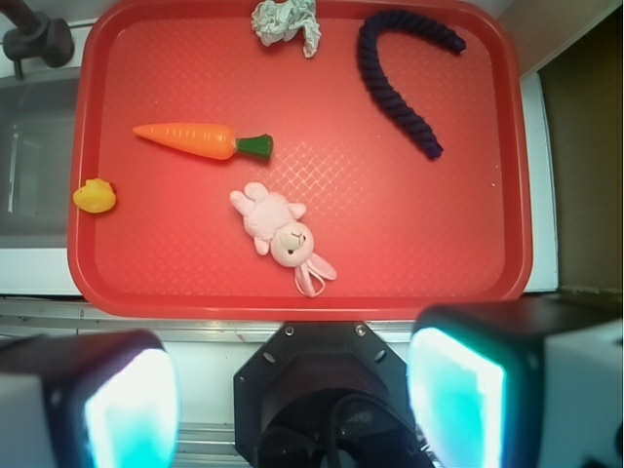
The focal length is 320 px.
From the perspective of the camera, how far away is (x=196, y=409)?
0.276 meters

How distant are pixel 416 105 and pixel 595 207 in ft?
0.582

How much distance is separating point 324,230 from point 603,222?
0.775ft

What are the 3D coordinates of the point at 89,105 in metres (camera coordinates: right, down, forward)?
(-0.185, -0.119, 0.274)

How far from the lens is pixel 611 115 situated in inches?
8.90

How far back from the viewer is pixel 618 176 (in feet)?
0.744

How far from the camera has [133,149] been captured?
0.931 feet

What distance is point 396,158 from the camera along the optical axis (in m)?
0.283

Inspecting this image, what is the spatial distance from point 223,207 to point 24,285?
206mm

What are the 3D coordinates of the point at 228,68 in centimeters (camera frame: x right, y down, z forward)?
(-6.2, -15.5, 28.7)

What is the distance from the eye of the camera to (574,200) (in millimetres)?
271

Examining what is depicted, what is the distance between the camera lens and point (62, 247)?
0.939 ft

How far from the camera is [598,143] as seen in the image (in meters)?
0.243

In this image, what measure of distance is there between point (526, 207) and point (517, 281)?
6.6 cm

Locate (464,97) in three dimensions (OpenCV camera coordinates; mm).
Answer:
(155, -130, 286)

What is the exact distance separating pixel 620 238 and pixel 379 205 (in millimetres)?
196

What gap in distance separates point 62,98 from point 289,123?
0.246 metres

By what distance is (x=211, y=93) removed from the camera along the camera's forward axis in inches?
11.26
